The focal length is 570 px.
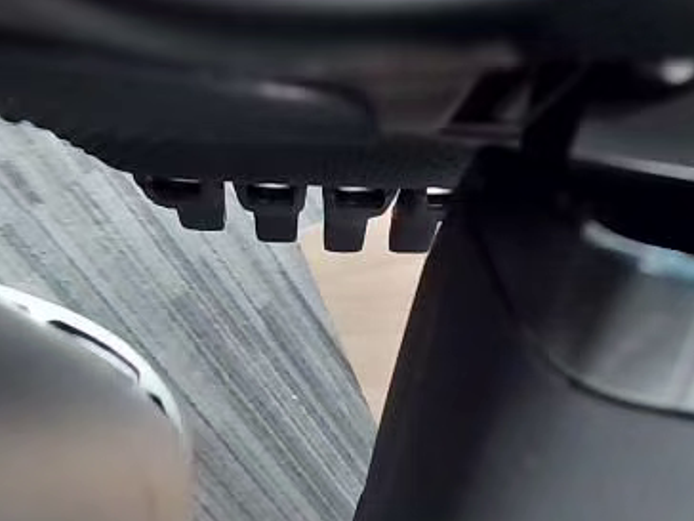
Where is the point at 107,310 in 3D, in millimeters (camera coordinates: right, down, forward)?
(-244, 51, 565)

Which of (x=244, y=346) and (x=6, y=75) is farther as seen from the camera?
(x=244, y=346)

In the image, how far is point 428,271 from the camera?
64mm

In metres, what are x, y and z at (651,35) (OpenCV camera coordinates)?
(0.024, -0.017, 0.046)

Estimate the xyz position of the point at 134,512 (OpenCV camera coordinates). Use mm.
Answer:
(-39, 46, 98)

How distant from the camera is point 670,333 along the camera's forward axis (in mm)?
43

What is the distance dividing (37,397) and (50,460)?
1.0 cm

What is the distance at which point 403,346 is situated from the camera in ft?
0.218

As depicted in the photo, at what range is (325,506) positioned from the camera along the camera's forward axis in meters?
0.685

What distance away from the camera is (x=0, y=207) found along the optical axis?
0.523m

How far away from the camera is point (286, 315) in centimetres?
67.9

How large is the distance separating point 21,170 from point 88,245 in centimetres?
8.9

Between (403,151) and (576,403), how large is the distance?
32 mm

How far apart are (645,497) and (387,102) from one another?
0.040 metres

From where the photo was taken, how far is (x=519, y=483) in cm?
4.7

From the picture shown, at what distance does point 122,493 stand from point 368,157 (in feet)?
0.242

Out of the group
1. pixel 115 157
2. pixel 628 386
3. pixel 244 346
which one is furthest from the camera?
pixel 244 346

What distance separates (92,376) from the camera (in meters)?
0.103

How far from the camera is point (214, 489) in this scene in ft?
1.995

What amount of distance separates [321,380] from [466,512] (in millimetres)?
662

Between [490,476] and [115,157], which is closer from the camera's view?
[490,476]

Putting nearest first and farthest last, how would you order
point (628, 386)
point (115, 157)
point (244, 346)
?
point (628, 386) < point (115, 157) < point (244, 346)

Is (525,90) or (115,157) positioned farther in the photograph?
(115,157)
